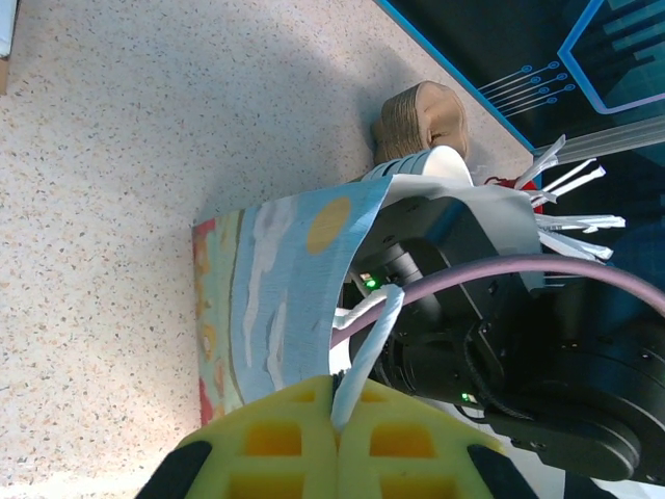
Prompt: Now find how far point (x=62, y=390) is from point (x=202, y=210). Report lengths in centimeters.
Response: Approximately 18.7 centimetres

Prompt: For the log: distance between point (x=76, y=262) and point (x=203, y=467) in centimeters?
Response: Approximately 32.4 centimetres

Prompt: Range to point (x=430, y=86) in centimeters?
Response: Approximately 49.1 centimetres

Prompt: What distance is point (x=203, y=467) from the camera at in centimeters?
Response: Approximately 5.6 centimetres

Prompt: What's the distance from my viewpoint to point (x=76, y=262) in centimeters?
Response: Approximately 32.0 centimetres

Prompt: Let me know the depth of point (x=202, y=210). Report lengths in centimeters.
Response: Approximately 39.3 centimetres

Prompt: Is distance camera to point (x=118, y=68) smaller than 60 centimetres? Answer yes or no.
Response: Yes

